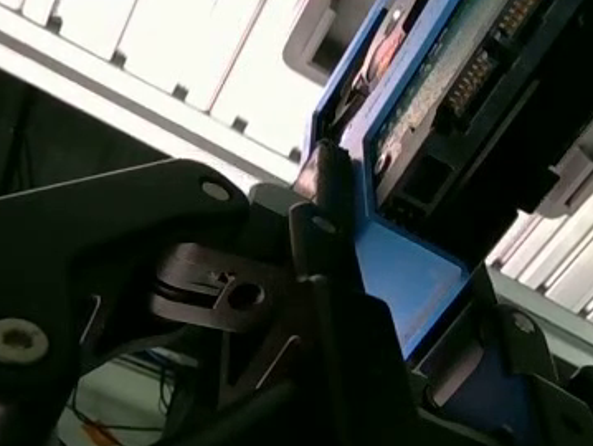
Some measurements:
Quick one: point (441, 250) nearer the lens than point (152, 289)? No.
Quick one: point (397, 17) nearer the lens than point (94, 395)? Yes.
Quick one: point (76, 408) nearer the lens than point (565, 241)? No.
